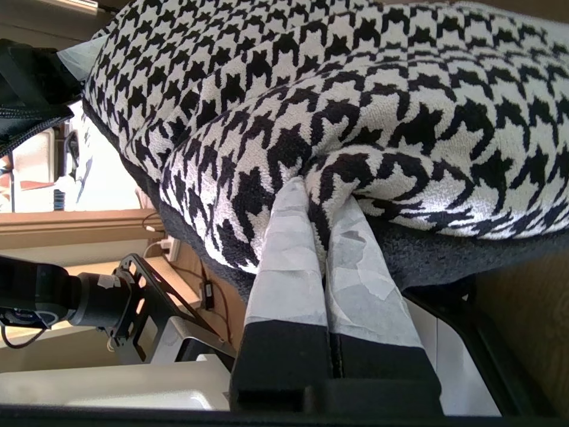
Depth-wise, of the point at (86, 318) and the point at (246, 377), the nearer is the point at (246, 377).
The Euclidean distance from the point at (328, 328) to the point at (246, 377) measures 0.9 in.
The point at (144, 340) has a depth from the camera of 24.8 in.
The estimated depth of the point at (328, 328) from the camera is 3.2 in.
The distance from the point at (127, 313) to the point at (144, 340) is 2.5 in.
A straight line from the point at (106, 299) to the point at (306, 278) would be 25.1 in long.
